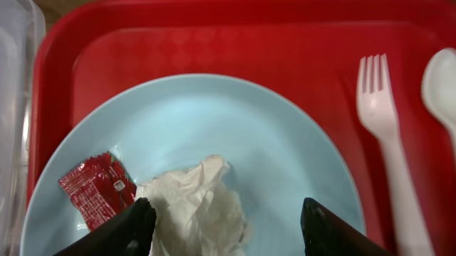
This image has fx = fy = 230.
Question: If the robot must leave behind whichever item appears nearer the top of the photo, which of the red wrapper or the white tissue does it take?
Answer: The white tissue.

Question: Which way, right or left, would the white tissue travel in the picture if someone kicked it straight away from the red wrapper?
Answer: Right.

